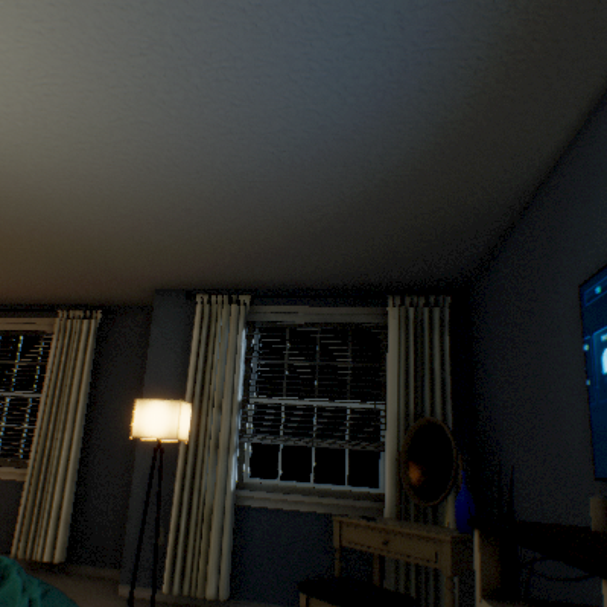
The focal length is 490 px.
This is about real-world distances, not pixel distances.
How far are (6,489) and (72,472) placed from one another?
0.81 m

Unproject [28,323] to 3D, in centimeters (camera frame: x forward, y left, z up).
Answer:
(467, 284, -21)

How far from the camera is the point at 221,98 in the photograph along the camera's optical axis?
208 centimetres

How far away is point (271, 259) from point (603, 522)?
2.57 meters

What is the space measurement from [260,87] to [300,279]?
200 centimetres

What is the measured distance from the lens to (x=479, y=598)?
148 centimetres

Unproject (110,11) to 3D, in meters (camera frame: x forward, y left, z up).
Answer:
(1.70, 0.67, 0.98)

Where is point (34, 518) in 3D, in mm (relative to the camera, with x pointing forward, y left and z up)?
(3817, 2365, -1878)

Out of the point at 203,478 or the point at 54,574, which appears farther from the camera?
the point at 54,574

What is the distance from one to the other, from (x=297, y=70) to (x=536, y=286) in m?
1.56

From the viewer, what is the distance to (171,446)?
147 inches

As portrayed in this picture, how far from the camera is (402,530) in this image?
265 cm

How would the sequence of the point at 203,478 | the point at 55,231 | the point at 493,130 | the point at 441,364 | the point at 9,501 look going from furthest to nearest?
the point at 9,501
the point at 441,364
the point at 203,478
the point at 55,231
the point at 493,130

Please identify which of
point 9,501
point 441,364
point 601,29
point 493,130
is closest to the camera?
point 601,29

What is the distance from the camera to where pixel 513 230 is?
3.01m

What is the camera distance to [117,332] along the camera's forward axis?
15.0 feet

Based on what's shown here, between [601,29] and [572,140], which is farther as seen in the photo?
[572,140]

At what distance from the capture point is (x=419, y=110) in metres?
2.17

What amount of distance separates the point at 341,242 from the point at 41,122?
186cm

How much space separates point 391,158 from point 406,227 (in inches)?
27.4

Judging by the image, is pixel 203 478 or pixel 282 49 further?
pixel 203 478

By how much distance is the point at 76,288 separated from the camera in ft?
14.0

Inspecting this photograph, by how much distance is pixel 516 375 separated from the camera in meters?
2.80
